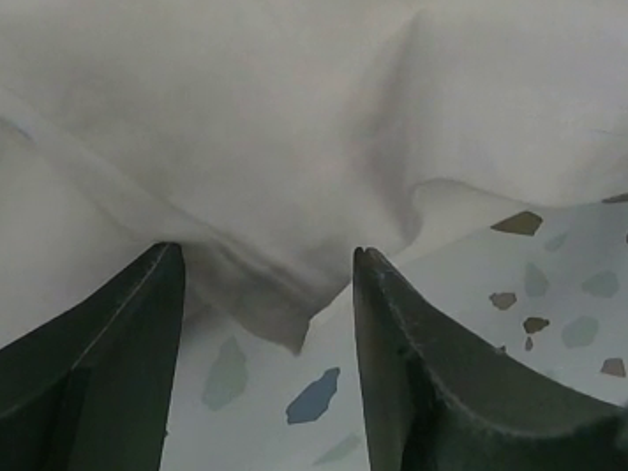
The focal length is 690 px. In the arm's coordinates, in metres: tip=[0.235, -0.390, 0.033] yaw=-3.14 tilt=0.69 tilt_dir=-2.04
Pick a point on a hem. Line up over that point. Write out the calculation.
Hem: at (258, 300)
Spot straight below the gripper: (257, 249)
Gap right in the image ≈ 0.002 m
Gap up in the image ≈ -0.015 m
Image right, in the arm's axes = (cos(yaw), sin(yaw)) = (cos(-3.14), sin(-3.14)) = (-1.000, -0.002)
Image up, in the arm's axes = (-sin(yaw), cos(yaw)) = (0.002, -1.000)
Move = gap right × image right + gap up × image up = 0.002 × (-1.000, -0.002) + (-0.015) × (0.002, -1.000) = (-0.002, 0.015) m
Target = tip + move = (0.235, -0.390) + (-0.002, 0.015) = (0.233, -0.375) m
Length of the move = √((-0.002)² + 0.015²) = 0.015 m
Lined up before the move (within 0.02 m)? 0.015 < 0.02, so yes
